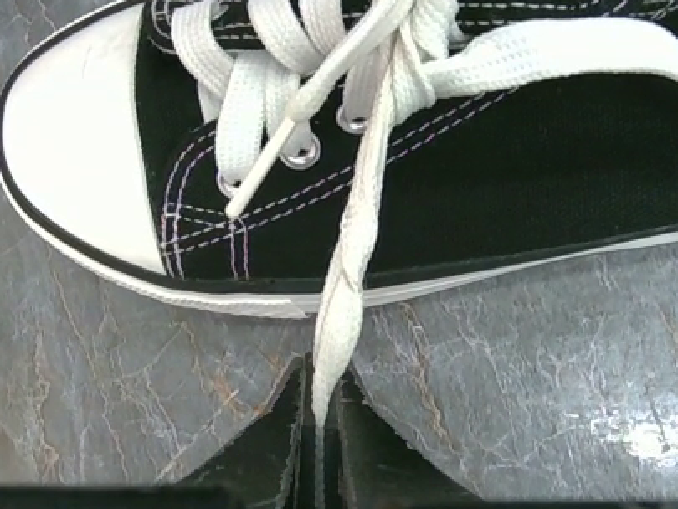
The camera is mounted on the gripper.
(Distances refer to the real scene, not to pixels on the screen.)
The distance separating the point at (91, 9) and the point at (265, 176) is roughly 11.1 cm.
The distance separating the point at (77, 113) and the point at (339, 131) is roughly 6.8 cm.
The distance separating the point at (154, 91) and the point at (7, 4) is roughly 11.2 cm.
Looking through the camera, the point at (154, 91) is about 15.9 cm away.
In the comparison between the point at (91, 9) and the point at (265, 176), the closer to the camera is the point at (265, 176).
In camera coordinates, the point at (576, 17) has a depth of 11.1 cm.
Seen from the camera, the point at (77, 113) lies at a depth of 16.7 cm.
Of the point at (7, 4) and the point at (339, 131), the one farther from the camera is the point at (7, 4).
